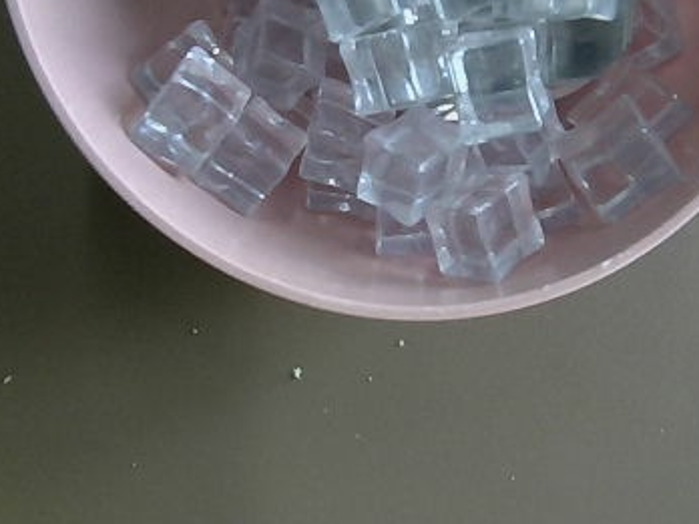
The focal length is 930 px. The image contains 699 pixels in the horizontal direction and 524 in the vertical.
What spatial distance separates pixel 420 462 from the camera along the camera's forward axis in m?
0.32

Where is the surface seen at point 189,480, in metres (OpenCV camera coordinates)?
(-0.055, 0.076, 0.327)

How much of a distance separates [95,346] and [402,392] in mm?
107

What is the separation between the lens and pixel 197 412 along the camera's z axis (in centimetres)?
32.5

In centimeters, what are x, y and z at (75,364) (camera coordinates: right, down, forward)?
(-9.4, 3.5, 32.5)

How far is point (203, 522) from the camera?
327mm

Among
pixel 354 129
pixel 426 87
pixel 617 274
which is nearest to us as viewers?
pixel 426 87

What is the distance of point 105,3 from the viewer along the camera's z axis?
26.0 centimetres

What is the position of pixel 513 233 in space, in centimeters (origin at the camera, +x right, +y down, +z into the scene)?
(4.4, -0.7, 24.5)

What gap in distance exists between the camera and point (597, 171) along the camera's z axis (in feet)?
0.81

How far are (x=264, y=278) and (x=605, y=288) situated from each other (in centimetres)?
14.5

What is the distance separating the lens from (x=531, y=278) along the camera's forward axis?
232 mm

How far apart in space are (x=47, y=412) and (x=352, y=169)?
14.5cm

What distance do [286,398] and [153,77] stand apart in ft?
0.40

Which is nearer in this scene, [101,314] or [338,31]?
[338,31]

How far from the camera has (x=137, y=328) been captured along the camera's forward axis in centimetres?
32.4

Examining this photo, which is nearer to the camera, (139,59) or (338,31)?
(338,31)

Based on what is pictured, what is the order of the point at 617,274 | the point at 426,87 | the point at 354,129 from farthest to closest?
the point at 617,274
the point at 354,129
the point at 426,87

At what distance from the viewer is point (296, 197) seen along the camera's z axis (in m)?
0.28

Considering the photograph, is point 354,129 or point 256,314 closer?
point 354,129

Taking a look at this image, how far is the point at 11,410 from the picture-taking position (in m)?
0.33

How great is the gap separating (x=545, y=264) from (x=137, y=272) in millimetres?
150

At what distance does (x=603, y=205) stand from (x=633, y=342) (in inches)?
3.61
